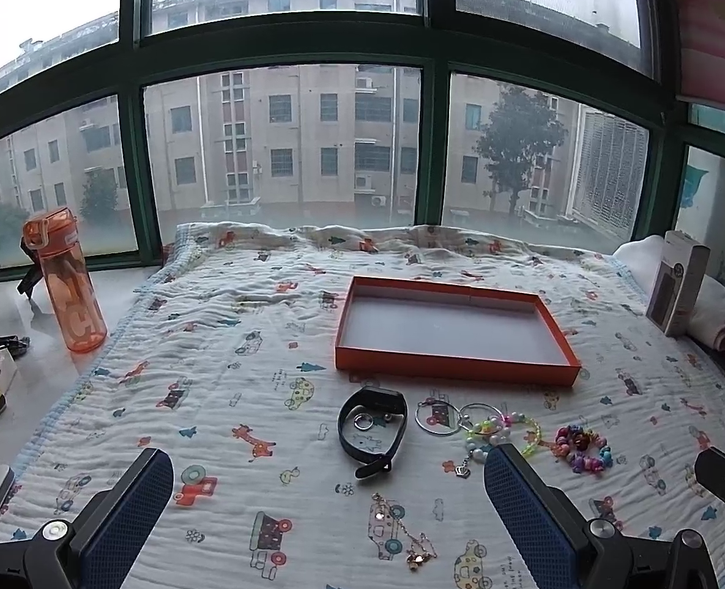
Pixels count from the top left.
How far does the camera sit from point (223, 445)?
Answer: 30.8 cm.
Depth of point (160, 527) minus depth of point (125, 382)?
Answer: -15.8 cm.
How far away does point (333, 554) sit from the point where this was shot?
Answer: 22.2 cm.
